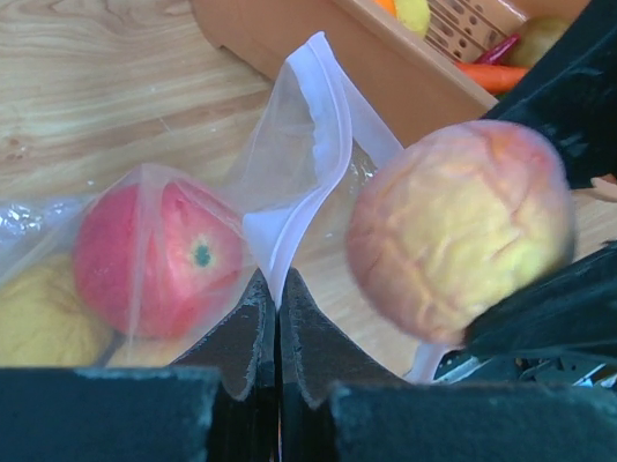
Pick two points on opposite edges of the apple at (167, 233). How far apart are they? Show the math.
Actual span ≈ 8.0 cm
Edges: (130, 334), (188, 178)
Span in the image = √((188 - 130)² + (334 - 178)²) = 166 px
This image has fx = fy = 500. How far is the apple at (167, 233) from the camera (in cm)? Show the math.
Distance from the camera = focal length · actual span / span in the image = 500 · 8.0 / 166 = 24.1 cm
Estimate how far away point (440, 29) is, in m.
0.48
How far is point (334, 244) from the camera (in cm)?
42.6
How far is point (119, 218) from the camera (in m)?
0.23
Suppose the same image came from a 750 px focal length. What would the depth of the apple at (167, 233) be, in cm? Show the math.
Distance from the camera = focal length · actual span / span in the image = 750 · 8.0 / 166 = 36.1 cm
